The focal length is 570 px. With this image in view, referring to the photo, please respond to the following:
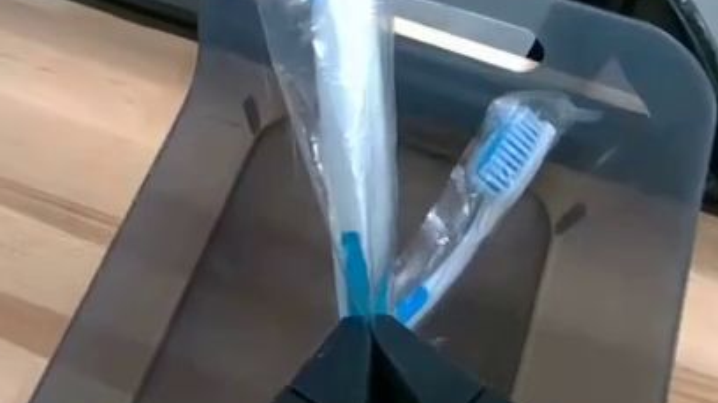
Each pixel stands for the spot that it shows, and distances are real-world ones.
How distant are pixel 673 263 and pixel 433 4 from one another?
105mm

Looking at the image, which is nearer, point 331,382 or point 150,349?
point 331,382

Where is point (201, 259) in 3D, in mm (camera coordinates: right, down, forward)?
(-59, 22, 207)

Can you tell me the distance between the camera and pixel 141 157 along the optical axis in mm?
221

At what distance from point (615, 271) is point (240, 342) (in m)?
0.13

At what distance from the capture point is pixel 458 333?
19.7cm

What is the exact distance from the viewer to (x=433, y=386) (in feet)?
0.24

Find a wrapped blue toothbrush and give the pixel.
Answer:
(351, 80)

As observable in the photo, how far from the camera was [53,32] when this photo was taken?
24.1 cm

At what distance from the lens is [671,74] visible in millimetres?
160

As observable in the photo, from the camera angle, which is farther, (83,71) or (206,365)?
(83,71)

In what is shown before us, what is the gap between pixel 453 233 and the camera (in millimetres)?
174

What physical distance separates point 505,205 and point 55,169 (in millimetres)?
170

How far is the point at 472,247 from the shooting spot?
17.8cm

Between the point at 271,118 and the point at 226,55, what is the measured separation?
50 millimetres

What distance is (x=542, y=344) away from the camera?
19.6 cm

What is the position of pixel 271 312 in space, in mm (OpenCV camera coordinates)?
(-31, 40, 201)
